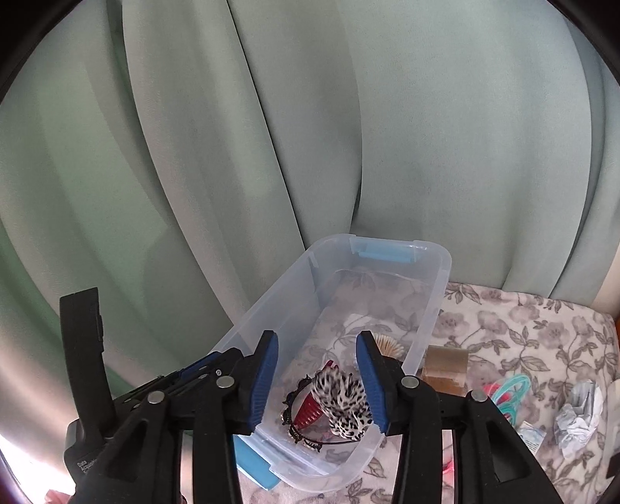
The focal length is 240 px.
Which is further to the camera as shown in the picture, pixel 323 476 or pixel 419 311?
pixel 419 311

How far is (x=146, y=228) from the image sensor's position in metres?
0.286

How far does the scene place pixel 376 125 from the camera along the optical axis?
0.266 meters

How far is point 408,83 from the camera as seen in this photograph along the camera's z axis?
0.210 m

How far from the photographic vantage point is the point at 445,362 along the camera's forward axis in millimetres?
225

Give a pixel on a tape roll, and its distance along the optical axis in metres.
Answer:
(445, 367), 0.220 metres

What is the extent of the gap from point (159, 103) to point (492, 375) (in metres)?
0.573

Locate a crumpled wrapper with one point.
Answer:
[579,416]

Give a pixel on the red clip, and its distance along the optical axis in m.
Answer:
(310,408), 0.278 m

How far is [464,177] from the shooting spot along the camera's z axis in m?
0.263

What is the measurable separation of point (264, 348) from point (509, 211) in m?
0.372

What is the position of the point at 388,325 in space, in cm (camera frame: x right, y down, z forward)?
(13.9, 12.9, 39.4)

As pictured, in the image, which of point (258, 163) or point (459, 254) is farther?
point (459, 254)

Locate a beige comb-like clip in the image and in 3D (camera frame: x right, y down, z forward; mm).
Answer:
[388, 344], at (123, 142, 340)

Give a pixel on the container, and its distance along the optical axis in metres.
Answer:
[439, 279], 0.231 metres

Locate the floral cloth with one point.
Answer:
[524,330]

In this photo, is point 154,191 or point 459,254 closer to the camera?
point 154,191

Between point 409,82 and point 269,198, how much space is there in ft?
0.822

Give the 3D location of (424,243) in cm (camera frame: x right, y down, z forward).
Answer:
(15.2, -1.4, 29.2)

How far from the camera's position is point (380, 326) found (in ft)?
1.303

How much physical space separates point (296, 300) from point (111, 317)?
0.874ft

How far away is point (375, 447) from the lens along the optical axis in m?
0.119

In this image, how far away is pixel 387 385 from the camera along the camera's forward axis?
0.243ft
